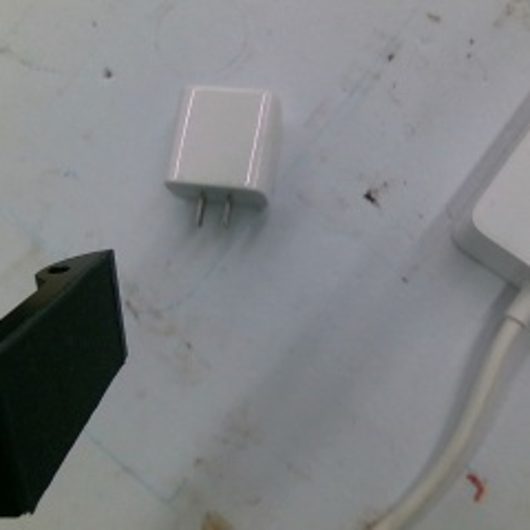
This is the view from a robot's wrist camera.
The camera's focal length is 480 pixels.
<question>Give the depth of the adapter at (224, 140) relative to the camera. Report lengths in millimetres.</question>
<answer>214 millimetres.</answer>
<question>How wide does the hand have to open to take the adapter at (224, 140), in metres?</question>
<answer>0.047 metres.</answer>
